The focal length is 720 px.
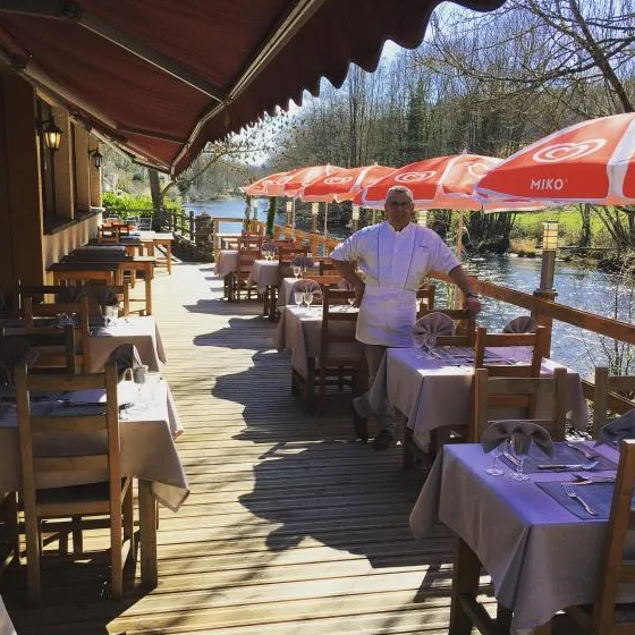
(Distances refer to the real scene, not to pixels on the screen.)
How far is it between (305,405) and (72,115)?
16.0 ft

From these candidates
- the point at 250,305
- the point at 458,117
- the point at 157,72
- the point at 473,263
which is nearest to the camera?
the point at 157,72

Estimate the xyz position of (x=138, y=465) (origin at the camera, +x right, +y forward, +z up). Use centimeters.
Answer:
(-79, 321, -66)

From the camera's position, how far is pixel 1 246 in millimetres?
8099

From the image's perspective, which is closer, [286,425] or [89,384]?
[89,384]

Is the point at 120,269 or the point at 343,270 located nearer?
the point at 343,270

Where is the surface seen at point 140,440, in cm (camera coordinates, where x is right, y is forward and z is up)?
(-78, 319, -54)

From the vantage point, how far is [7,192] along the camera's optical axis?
8.04m

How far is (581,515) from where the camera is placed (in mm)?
2358

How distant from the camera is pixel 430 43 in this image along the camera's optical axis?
9.27m

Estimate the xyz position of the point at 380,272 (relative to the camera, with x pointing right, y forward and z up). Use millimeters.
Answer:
(433, 4991, 308)

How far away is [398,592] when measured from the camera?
3.36 meters

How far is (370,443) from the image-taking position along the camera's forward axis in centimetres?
540

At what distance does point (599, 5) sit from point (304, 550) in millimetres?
8202

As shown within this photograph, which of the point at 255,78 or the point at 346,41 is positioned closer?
the point at 346,41

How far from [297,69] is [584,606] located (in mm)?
2014

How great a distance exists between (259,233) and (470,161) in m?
12.5

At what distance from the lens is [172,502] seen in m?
3.32

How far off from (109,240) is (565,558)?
42.8 ft

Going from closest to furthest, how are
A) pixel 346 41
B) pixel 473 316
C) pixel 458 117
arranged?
pixel 346 41 < pixel 473 316 < pixel 458 117

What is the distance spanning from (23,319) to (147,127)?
90.8 inches

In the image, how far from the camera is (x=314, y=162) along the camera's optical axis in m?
39.0

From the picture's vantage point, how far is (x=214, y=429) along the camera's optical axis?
5.70 meters
